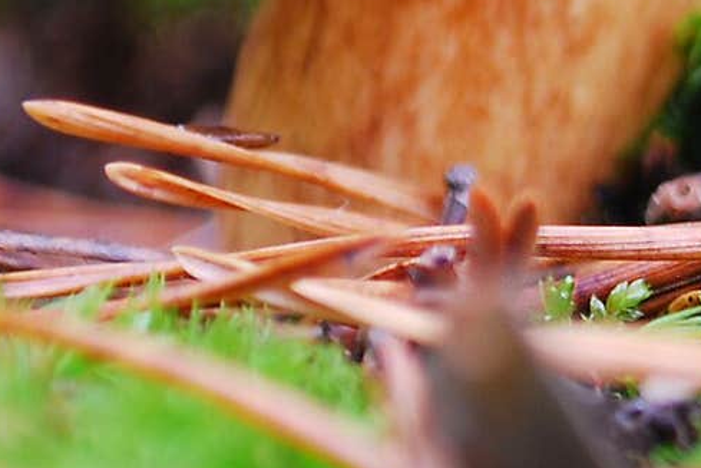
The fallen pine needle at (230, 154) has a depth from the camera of 7.4 in.
